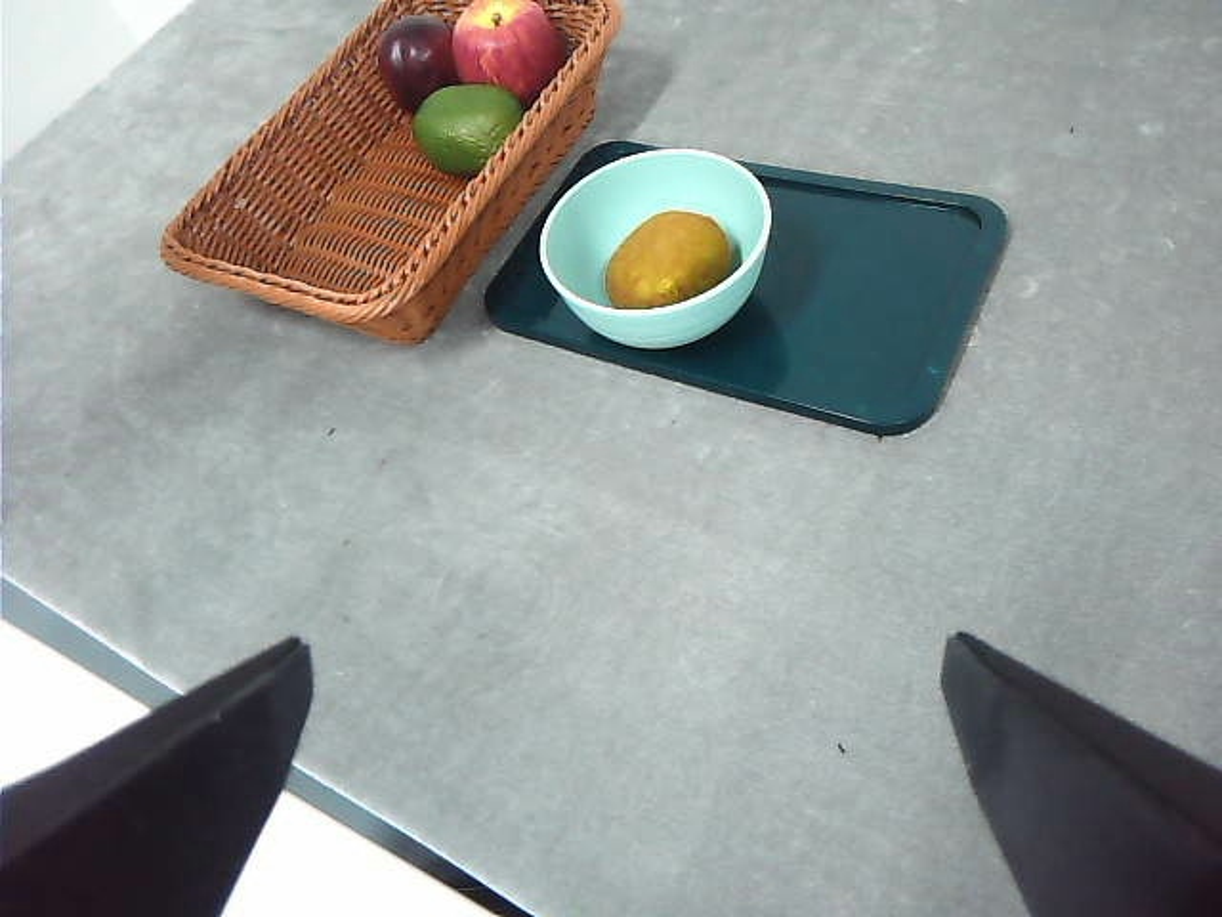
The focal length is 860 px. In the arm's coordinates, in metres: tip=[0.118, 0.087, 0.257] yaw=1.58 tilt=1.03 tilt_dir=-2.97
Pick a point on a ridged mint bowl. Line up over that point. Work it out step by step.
Ridged mint bowl: pixel (655, 329)
Spot straight below the gripper: below the image
Error right in the image ≈ -0.035 m
Error up in the image ≈ 0.253 m
Image right, in the arm's axes = (cos(yaw), sin(yaw)) = (cos(1.58), sin(1.58)) = (-0.009, 1.000)
Image up, in the arm's axes = (-sin(yaw), cos(yaw)) = (-1.000, -0.009)
Move = error right × image right + error up × image up = -0.035 × (-0.009, 1.000) + 0.253 × (-1.000, -0.009) = (-0.253, -0.037) m
New position = tip + move = (0.118, 0.087) + (-0.253, -0.037) = (-0.135, 0.050) m
Distance to move = √((-0.253)² + (-0.037)²) = 0.256 m
Lined up already (within 0.02 m)? 0.256 ≥ 0.02, so no
